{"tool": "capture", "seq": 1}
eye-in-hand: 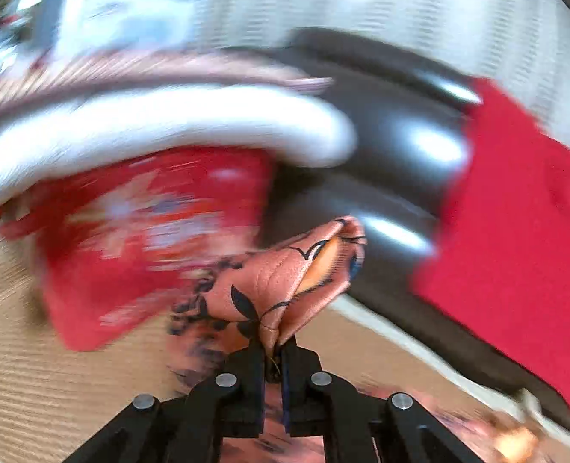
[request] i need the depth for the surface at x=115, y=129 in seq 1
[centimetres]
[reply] about 12.2 centimetres
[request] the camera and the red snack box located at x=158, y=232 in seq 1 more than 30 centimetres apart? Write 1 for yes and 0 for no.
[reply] 0
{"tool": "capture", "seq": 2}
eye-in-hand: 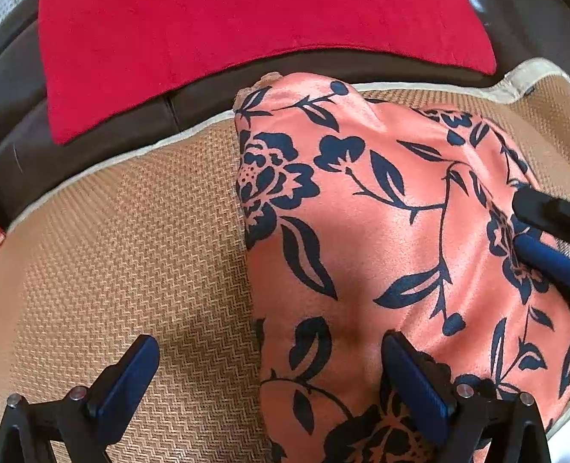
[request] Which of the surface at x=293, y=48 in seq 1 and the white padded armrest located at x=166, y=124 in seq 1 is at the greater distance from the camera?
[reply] the surface at x=293, y=48 in seq 1
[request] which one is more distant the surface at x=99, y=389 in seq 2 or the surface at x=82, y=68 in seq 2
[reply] the surface at x=82, y=68 in seq 2
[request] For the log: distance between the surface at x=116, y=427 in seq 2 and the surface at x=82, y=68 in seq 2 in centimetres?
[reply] about 45.9 centimetres
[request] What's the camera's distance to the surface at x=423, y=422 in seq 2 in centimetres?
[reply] about 6.3 centimetres
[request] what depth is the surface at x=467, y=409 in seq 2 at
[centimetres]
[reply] about 5.1 centimetres
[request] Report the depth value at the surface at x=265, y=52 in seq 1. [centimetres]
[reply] about 56.2 centimetres
